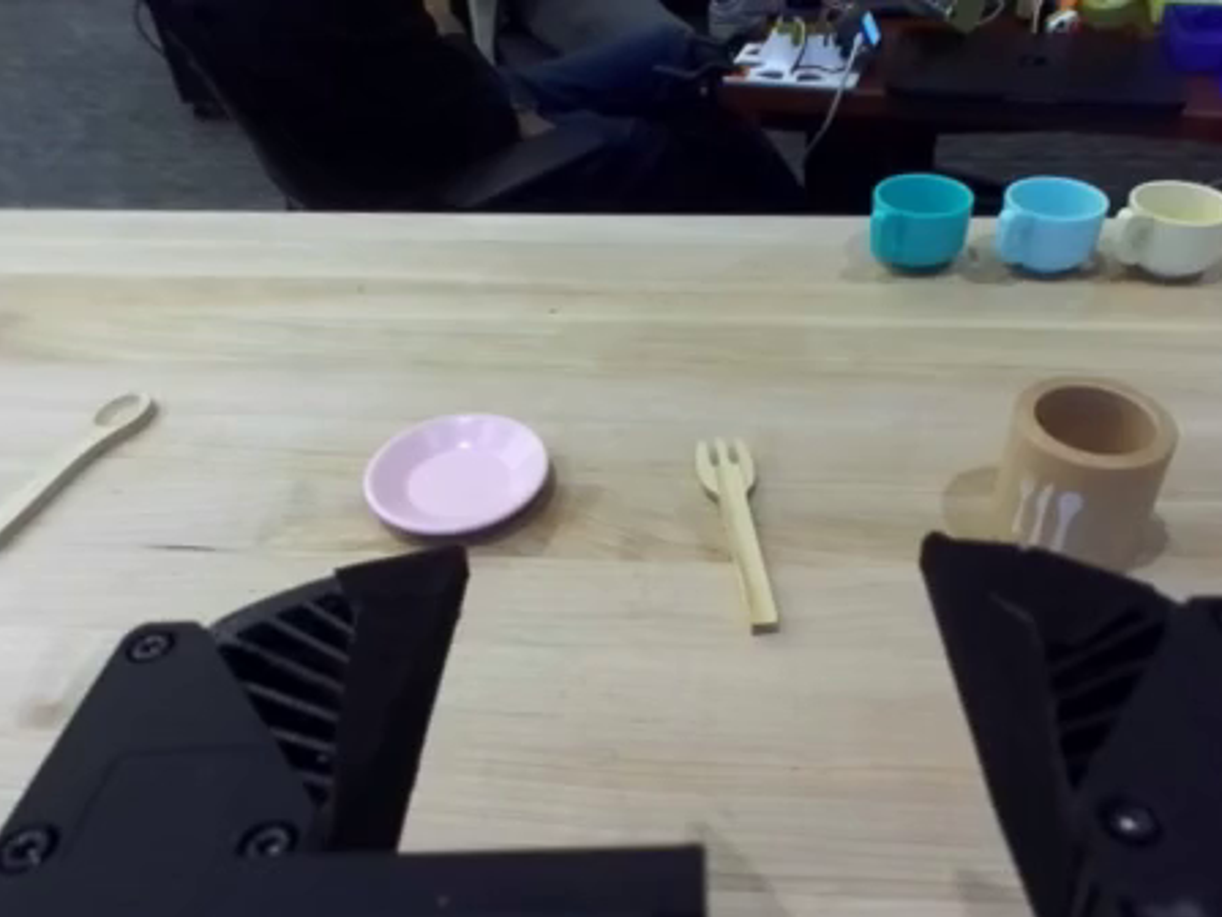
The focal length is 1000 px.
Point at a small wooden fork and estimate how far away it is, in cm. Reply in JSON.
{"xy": [743, 528], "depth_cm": 41.0}
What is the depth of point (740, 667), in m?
0.360
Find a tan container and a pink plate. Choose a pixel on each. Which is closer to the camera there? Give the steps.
Tan container: at (1086, 468), depth ≈ 35.6 cm
Pink plate: at (456, 476), depth ≈ 44.0 cm
Comparison: 35.6 < 44.0
Closer: tan container
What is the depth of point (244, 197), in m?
2.814
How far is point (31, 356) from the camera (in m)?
0.532
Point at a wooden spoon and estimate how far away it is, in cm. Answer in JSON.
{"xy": [55, 468], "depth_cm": 45.0}
